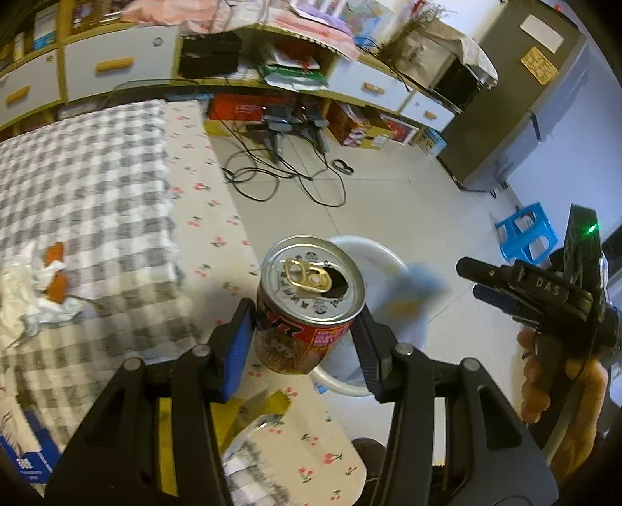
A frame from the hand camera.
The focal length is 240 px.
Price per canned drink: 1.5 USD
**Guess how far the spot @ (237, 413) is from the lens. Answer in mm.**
144 mm.

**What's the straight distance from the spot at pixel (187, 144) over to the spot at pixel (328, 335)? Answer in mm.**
288 mm.

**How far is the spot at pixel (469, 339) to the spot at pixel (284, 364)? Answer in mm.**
937 mm.

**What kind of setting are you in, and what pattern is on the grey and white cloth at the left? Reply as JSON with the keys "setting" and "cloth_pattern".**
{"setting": "cluttered indoor room", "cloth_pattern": "checkered"}

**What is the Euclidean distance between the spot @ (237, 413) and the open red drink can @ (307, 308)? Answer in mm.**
125 mm.

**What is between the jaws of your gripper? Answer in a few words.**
An opened drink can

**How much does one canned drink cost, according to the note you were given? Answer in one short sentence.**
One canned drink costs 1.5 USD.

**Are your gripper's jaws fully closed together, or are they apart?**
The jaws are apart, with a gap between their tips.

